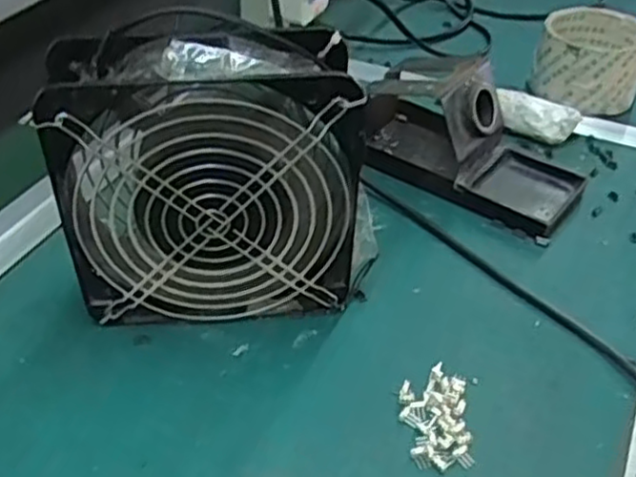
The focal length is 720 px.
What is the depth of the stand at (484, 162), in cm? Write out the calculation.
Edge pixels: (368, 86), (585, 180)
True size ≈ 16.5 cm
Apparent size = √((585 - 368)² + (180 - 86)²) = 236 px
Distance from the camera = focal length · true size / apparent size = 720 · 16.5 / 236 = 50.3 cm
